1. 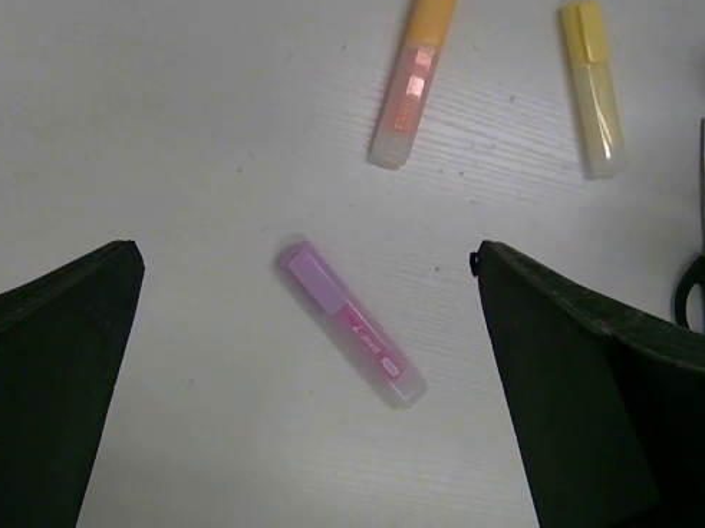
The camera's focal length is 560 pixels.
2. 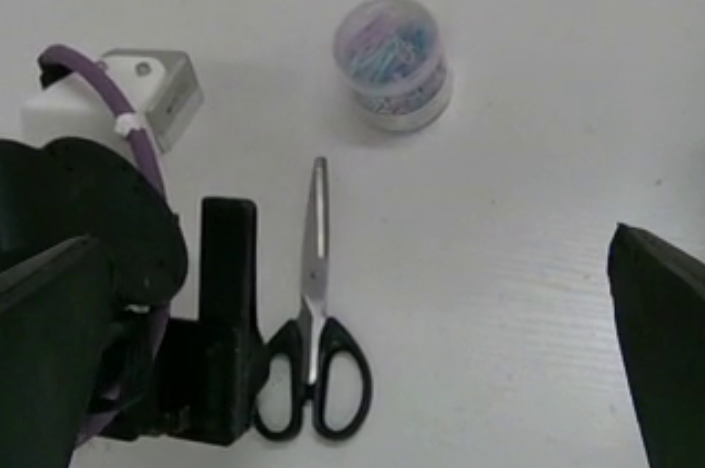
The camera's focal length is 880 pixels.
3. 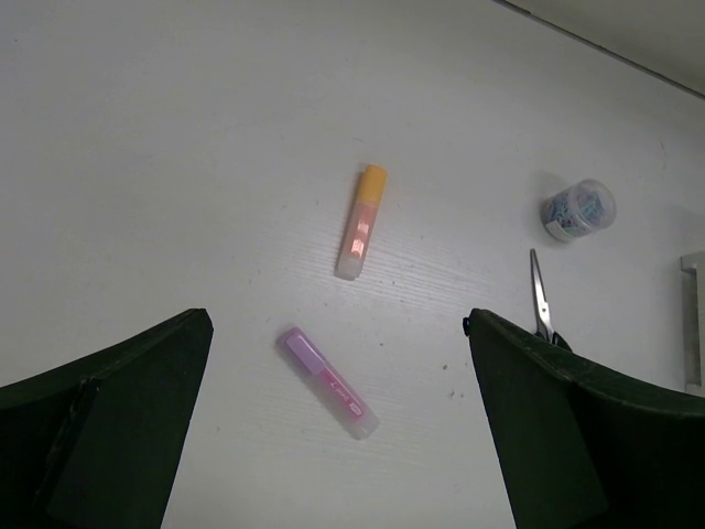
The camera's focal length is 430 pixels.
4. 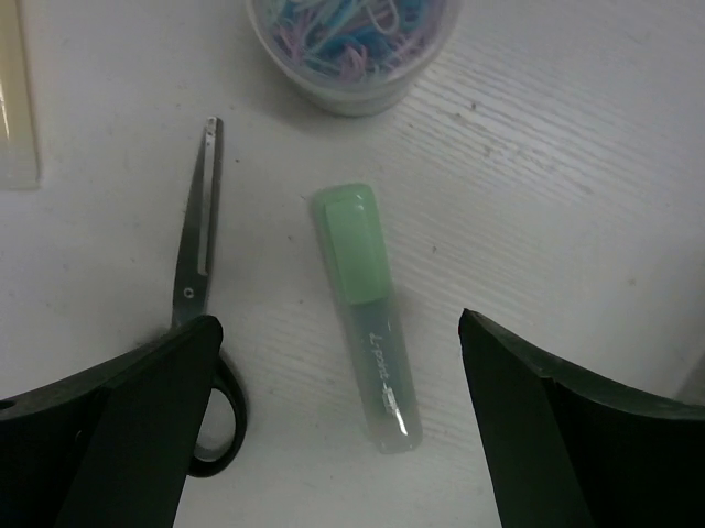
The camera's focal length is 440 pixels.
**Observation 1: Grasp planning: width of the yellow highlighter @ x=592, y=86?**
Best guess: 0.9 inches.

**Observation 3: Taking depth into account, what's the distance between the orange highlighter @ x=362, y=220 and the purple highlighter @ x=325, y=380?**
I get 6.1 inches.

